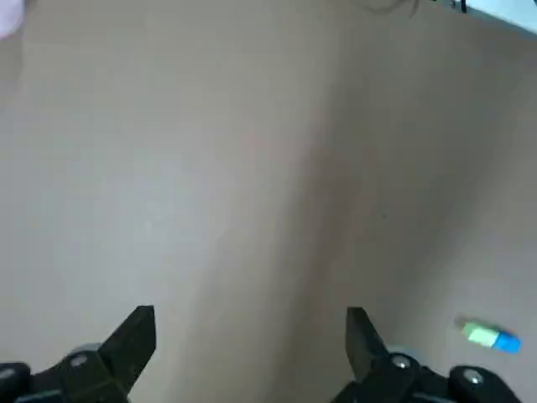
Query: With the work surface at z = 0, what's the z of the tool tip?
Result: 32.9 cm
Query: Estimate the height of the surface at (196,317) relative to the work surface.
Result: 0.0 cm
